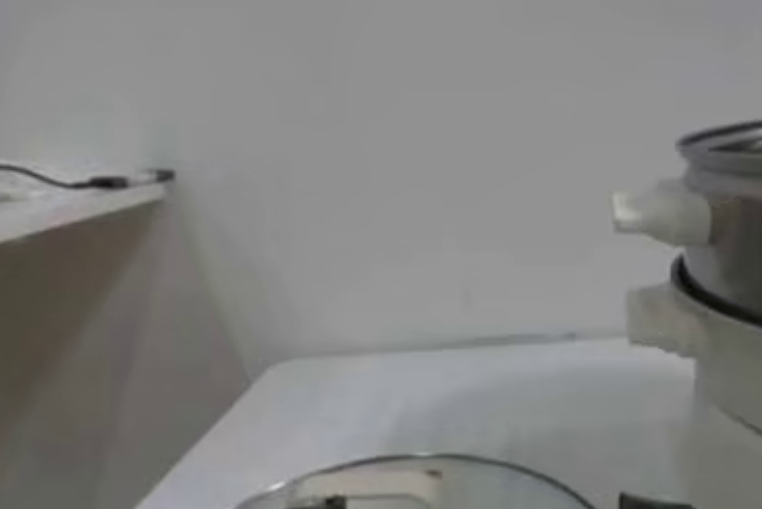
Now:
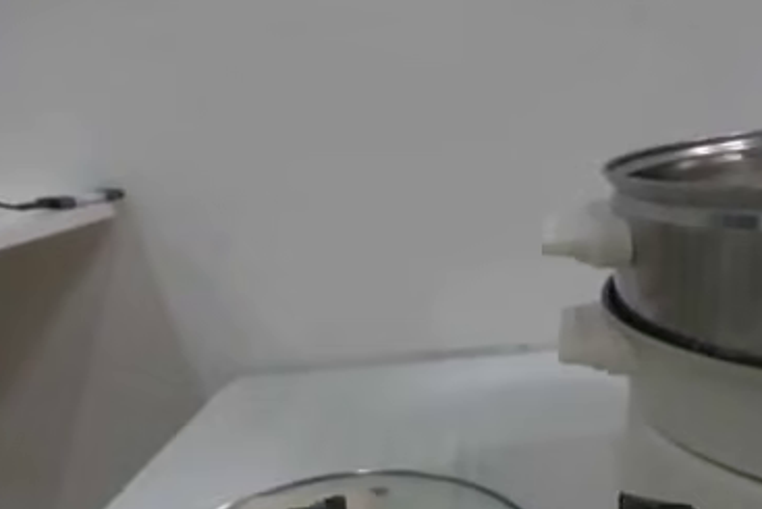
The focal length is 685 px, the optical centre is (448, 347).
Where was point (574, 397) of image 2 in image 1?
[625, 384]
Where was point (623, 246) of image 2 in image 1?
[702, 221]
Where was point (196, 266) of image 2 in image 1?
[243, 248]
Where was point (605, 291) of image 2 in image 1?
[674, 272]
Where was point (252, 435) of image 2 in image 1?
[299, 416]
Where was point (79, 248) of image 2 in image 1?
[128, 229]
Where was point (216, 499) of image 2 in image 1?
[270, 478]
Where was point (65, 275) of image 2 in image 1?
[114, 255]
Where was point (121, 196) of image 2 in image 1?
[171, 177]
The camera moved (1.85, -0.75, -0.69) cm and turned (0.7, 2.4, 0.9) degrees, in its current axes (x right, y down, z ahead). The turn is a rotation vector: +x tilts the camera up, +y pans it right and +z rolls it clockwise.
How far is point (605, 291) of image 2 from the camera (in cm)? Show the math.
In image 1: (674, 272)
Lens distortion: small
Without the rotation = (674, 272) rotated by (-0.7, -2.4, -0.9) degrees = (641, 278)
Disparity in x = 641 - 605 = 36 px
Pixels from centre = 641 - 448 = 193 px
Depth = (focal length * move right - pixels from centre * move ahead) / disparity = (685 * 1.85 - 193 * (-0.69)) / 36 = (1267.25 - (-133.17)) / 36 = 1400.42 / 36 = 38.9 cm
